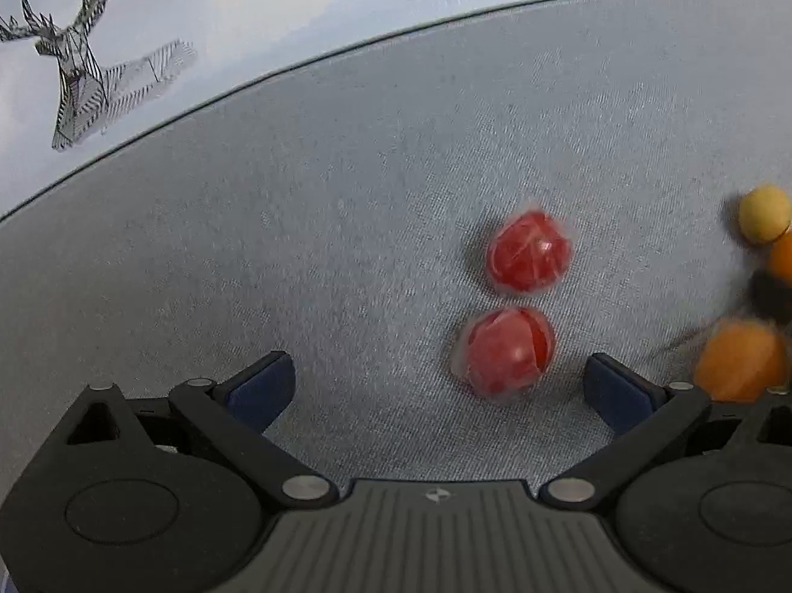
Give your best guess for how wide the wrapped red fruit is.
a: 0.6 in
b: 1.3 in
b
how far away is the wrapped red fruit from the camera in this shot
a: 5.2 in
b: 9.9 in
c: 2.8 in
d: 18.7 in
a
